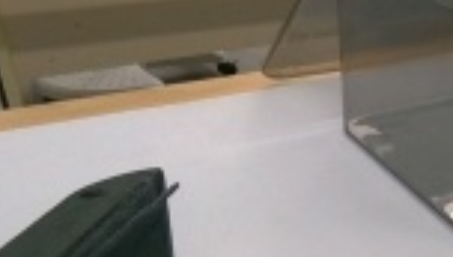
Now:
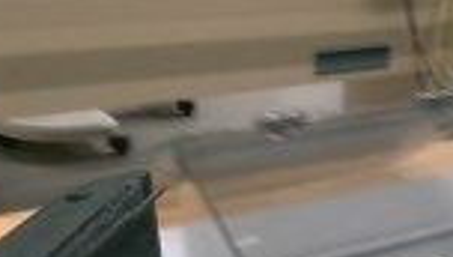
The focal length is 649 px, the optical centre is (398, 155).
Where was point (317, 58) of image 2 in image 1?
hidden
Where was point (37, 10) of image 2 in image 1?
out of view
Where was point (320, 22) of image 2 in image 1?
out of view
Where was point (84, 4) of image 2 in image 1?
out of view
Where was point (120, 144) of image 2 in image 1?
hidden
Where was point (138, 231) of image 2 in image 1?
on the gripper
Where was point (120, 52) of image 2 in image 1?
[174, 3]
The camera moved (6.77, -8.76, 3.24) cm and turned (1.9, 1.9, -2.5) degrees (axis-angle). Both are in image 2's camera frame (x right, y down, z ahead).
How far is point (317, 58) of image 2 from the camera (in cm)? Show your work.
In image 1: hidden, so can't triangulate
Depth ≈ 159.1 cm
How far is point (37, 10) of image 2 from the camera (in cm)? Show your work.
In image 1: out of view, so can't triangulate
Depth ≈ 125.2 cm
